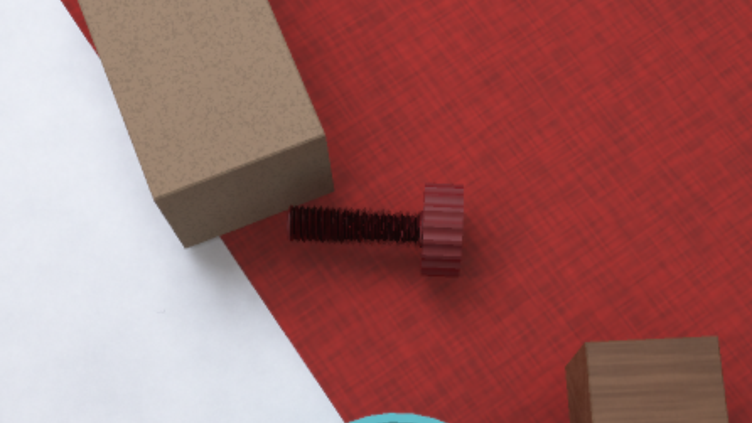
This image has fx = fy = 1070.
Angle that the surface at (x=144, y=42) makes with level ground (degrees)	0
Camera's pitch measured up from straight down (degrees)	19
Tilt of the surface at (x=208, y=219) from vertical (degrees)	0
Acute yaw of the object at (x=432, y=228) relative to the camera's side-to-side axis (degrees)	3
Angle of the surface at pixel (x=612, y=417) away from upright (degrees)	90
